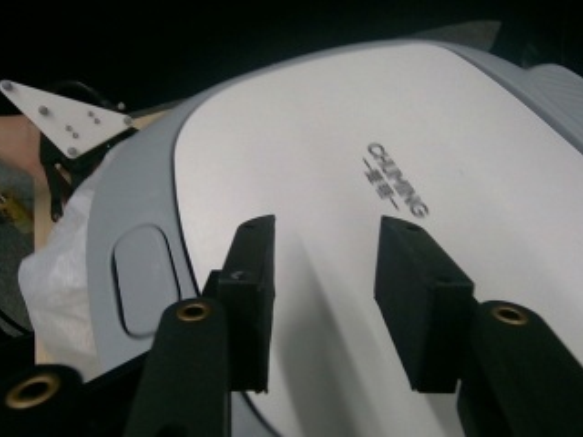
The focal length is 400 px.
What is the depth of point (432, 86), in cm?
17.2
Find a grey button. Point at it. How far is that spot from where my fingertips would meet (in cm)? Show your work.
Where the fingertips would meet: at (318, 248), depth: about 11.2 cm
Grey button: at (141, 292), depth: about 12.9 cm
Ahead = object depth - fingertip depth = 12.9 - 11.2 = 1.7 cm
Right of the fingertips: about -5.6 cm
Down from the fingertips: about 1.5 cm
Distance = sqrt(ahead^2 + right^2 + down^2) = sqrt(1.7^2 + (-5.6)^2 + 1.5^2) = 6.0 cm
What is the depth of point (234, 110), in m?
0.17
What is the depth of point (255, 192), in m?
0.15
